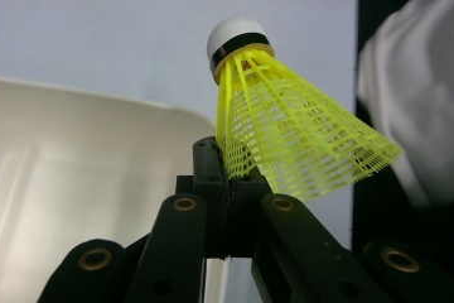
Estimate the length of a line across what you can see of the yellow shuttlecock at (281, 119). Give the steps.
Real span ≈ 4.1 cm
Opposite edges: (232, 177), (312, 85)
Apparent span = √((312 - 232)² + (177 - 85)²) = 122 px
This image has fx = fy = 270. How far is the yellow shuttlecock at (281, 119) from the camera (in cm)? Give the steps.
Depth = focal length × real span / apparent span = 270 × 4.1 / 122 = 9.1 cm
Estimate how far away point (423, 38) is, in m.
0.356
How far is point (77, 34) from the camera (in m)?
0.353
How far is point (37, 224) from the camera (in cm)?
29.5
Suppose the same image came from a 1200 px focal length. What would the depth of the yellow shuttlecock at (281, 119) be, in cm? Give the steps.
Depth = focal length × real span / apparent span = 1200 × 4.1 / 122 = 40.3 cm
